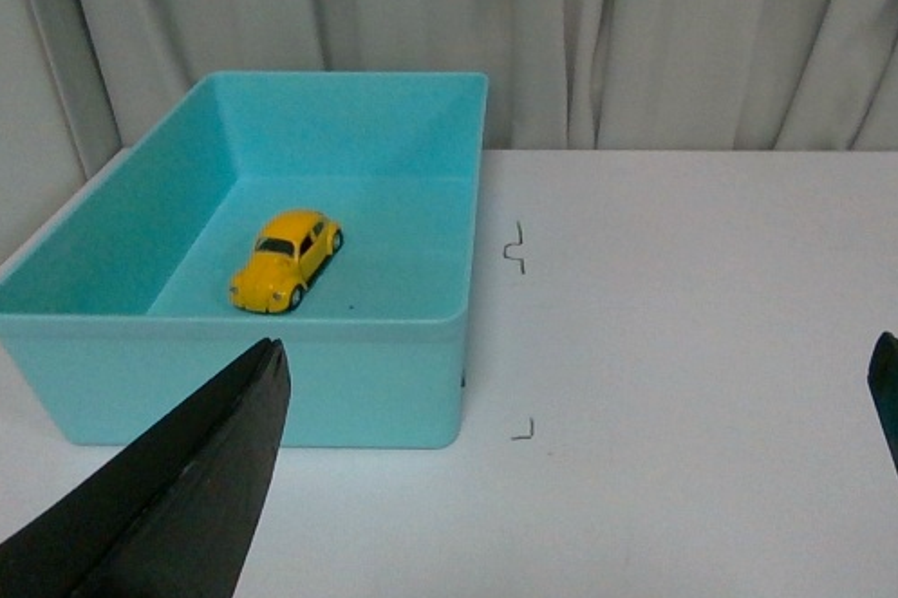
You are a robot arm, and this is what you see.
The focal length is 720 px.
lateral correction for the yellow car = left: 0.146 m
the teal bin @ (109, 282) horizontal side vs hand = left
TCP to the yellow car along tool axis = 0.322 m
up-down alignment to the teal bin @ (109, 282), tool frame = down: 0.201 m
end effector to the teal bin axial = 0.279 m
